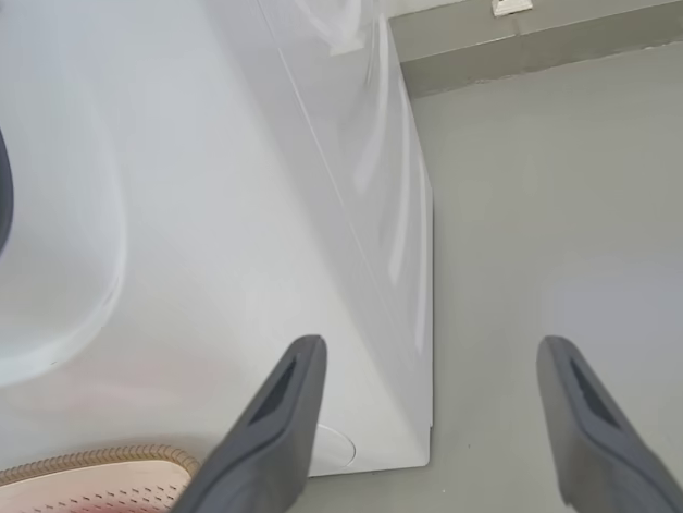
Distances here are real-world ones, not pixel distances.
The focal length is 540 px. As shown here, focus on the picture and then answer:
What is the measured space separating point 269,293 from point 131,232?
0.08 meters

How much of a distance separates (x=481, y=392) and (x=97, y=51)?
1.317 ft

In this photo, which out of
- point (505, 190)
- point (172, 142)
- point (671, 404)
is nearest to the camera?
point (172, 142)

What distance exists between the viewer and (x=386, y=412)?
14.99 inches

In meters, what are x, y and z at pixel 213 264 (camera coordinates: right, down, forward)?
(-0.067, 0.004, 0.294)

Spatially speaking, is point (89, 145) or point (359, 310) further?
point (359, 310)

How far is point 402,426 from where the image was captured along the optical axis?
39.3 cm

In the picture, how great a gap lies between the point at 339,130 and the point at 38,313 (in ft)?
0.75

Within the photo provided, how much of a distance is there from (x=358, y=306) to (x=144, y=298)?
0.399ft

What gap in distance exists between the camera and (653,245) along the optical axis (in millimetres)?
529

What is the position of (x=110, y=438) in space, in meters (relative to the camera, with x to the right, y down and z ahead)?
(-0.182, 0.144, 0.448)

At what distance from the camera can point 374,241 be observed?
37.3 centimetres

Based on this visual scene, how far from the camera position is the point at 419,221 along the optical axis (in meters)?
0.55

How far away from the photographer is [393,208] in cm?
44.3

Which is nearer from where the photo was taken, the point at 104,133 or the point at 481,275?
the point at 104,133

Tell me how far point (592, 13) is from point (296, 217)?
765mm

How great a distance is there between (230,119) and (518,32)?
0.73 meters

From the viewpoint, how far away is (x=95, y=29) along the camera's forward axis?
8.42 inches

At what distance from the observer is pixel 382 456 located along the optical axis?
0.43 m

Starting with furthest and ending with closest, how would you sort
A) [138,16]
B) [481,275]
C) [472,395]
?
[481,275]
[472,395]
[138,16]

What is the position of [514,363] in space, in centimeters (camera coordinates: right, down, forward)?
(16.5, 10.2, 49.2)

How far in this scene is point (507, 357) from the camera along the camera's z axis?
0.50 meters
